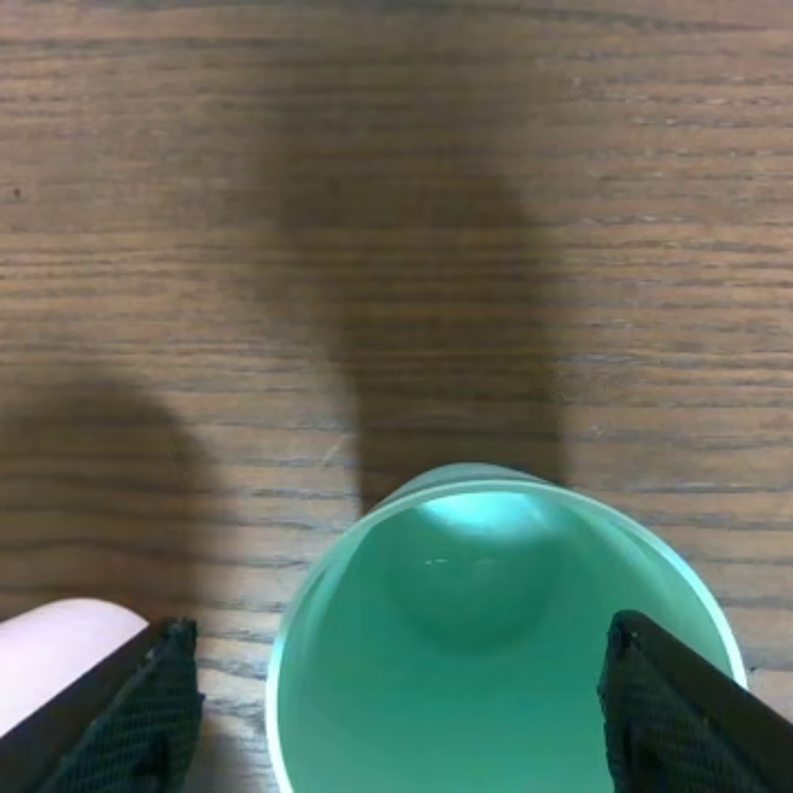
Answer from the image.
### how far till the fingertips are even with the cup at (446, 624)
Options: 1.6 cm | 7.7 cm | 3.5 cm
7.7 cm

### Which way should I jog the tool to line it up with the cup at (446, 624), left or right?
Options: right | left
right

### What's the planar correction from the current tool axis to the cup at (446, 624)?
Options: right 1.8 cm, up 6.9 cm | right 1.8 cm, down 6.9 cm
right 1.8 cm, down 6.9 cm

